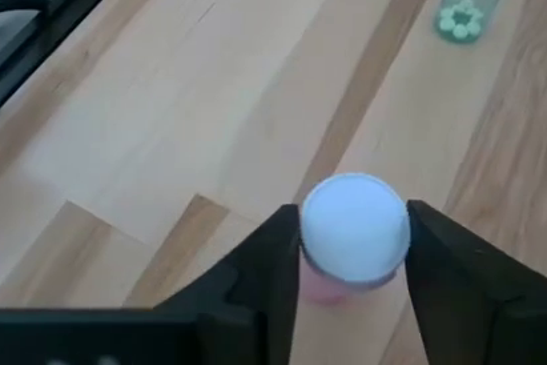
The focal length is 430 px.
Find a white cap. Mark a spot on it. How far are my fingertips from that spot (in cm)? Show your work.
Where the fingertips would meet: at (350, 221), depth ≈ 10.9 cm
White cap: at (353, 215), depth ≈ 10.0 cm
Ahead = object depth − fingertip depth = 10.0 − 10.9 = -0.9 cm
Right of the fingertips ≈ 0.0 cm
Down from the fingertips ≈ -0.3 cm
Total distance = √(ahead² + right² + down²) = √((-0.9)² + 0.0² + (-0.3)²) = 0.9 cm
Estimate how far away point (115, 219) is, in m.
0.16
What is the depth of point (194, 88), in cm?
18.8
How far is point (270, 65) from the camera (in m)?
0.19
